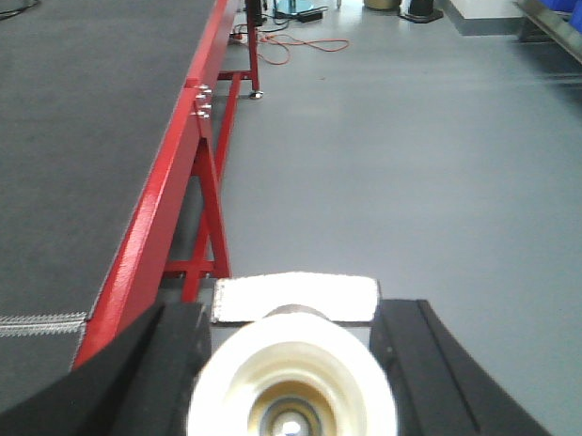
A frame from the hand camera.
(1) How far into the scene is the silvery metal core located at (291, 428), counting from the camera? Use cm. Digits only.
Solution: 11.5
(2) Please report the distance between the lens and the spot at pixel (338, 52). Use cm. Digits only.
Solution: 268.9
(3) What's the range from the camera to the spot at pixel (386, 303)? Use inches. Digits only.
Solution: 4.4
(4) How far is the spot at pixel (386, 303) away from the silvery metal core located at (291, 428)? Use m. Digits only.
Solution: 0.038
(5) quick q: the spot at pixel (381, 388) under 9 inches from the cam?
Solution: Yes.
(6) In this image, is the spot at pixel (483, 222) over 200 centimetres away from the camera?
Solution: No.
